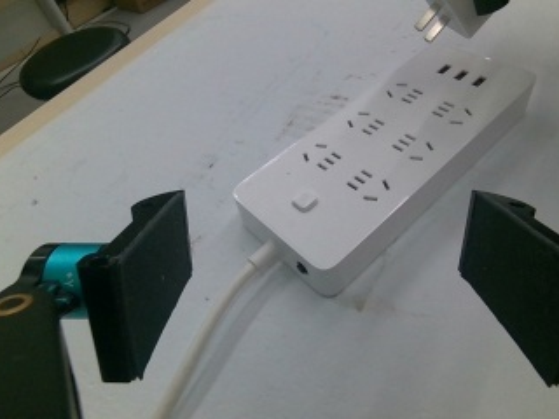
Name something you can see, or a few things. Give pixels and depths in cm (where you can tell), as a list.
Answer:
- white cord (207, 334)
- white power strip (388, 157): 23.2 cm

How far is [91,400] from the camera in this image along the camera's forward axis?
0.202m

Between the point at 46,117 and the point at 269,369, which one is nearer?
the point at 269,369

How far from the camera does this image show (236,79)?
37.9cm

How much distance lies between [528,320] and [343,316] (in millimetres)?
132

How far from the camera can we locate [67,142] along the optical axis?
364 millimetres

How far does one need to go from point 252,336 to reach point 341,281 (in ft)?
0.187

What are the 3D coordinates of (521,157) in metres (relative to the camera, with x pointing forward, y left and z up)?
(0.251, -0.165, 0.035)

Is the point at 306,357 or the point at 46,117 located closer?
the point at 306,357

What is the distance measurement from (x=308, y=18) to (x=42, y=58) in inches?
38.89

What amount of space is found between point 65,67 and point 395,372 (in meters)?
1.156

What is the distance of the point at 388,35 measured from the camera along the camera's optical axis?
0.381 m

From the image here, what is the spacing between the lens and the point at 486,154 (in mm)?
258

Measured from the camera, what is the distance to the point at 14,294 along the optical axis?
70mm

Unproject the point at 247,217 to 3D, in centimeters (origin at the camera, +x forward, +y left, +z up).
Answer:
(23.6, 2.0, -0.5)

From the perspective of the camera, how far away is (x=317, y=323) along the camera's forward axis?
0.674ft

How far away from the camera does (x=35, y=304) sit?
0.066 meters

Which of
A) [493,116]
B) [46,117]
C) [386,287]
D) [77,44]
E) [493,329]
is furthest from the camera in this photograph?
[77,44]
